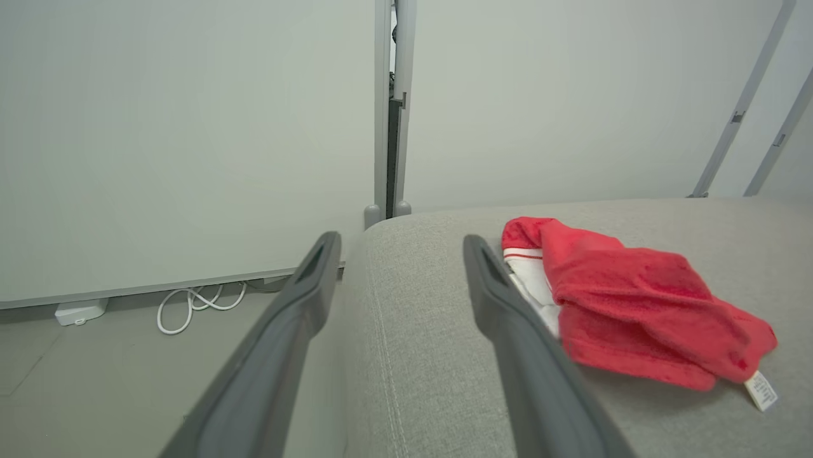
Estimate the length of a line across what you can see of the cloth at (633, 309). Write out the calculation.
Real span ~ 8.6 cm
Edge pixels: (616, 371), (651, 249)
Apparent span = sqrt((651 - 616)**2 + (371 - 249)**2) = 127 px
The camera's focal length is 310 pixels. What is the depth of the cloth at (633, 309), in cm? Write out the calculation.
Distance = focal length * real span / apparent span = 310 * 8.6 / 127 = 21.0 cm
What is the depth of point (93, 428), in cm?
49.3
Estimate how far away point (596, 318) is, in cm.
21.6
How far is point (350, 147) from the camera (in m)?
0.664
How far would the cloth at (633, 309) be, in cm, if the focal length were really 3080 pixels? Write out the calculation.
Distance = focal length * real span / apparent span = 3080 * 8.6 / 127 = 208.6 cm
